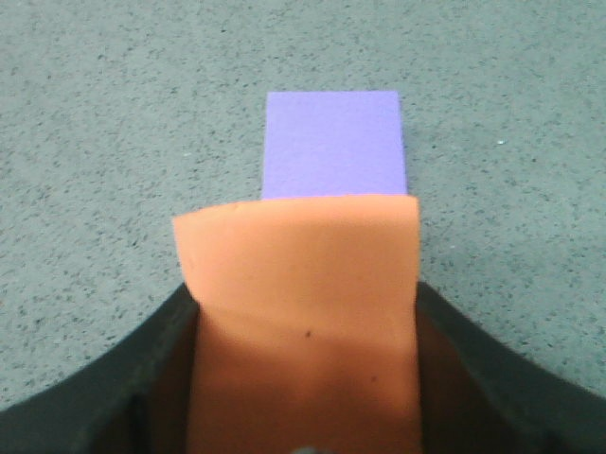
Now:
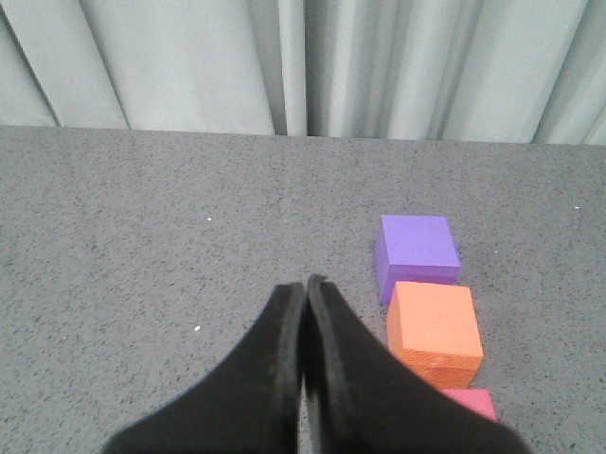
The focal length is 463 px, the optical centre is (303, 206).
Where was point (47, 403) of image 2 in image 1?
out of view
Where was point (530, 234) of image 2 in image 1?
[570, 103]
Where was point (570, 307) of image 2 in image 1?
out of view
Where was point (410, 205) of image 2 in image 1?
[359, 54]
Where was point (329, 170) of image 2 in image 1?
out of view
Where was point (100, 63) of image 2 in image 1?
out of view
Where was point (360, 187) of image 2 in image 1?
[275, 21]
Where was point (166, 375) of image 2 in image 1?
out of view
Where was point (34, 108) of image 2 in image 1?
out of view
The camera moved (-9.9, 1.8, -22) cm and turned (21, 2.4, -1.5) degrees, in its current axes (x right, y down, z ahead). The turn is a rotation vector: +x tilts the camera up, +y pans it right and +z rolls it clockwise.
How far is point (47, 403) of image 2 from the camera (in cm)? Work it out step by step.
In image 1: out of view, so can't triangulate
Depth by eye ~ 36.5 cm
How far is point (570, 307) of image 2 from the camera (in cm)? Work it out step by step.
In image 1: out of view, so can't triangulate
Depth by eye ~ 43.9 cm
